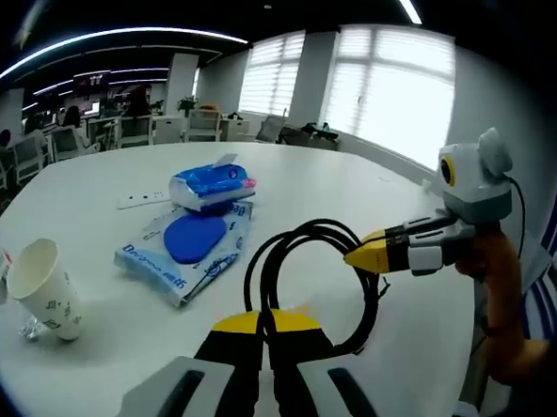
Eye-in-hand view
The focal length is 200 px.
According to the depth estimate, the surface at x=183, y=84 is 4.47 metres from the camera.
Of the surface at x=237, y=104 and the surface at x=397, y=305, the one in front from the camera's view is the surface at x=397, y=305.
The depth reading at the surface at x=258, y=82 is 3.70 metres.
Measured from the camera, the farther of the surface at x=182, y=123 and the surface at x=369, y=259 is the surface at x=182, y=123.
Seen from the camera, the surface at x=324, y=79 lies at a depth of 2.45 metres.
